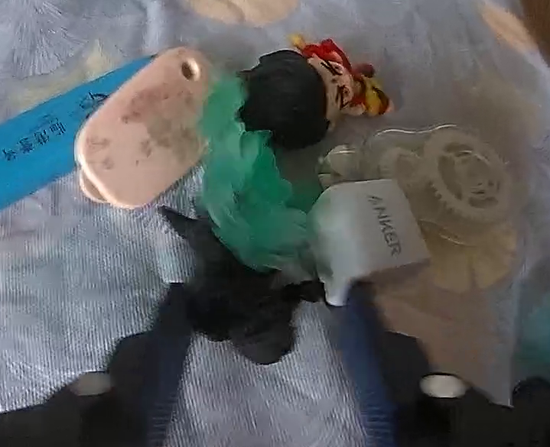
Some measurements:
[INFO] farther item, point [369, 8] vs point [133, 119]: point [369, 8]
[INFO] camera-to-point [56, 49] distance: 0.15 m
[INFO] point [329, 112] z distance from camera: 0.15 m
